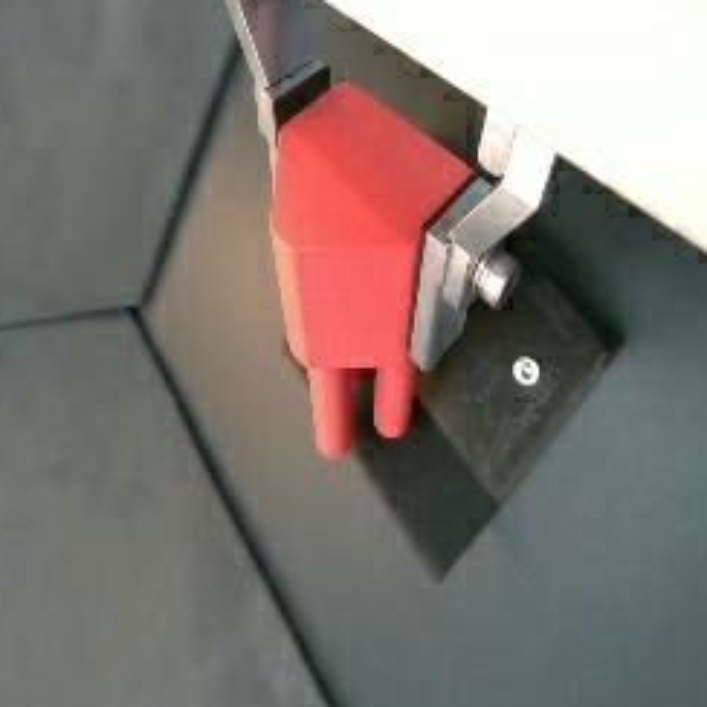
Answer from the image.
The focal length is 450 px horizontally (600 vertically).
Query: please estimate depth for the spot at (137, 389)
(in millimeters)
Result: approx. 357 mm
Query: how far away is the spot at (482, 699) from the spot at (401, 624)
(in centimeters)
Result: approx. 4.9 cm
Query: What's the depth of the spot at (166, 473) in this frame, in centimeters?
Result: approx. 33.0 cm
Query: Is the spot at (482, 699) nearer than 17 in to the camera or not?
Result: yep
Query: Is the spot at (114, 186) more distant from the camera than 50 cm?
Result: nope
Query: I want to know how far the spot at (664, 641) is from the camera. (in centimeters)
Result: approx. 18.5 cm
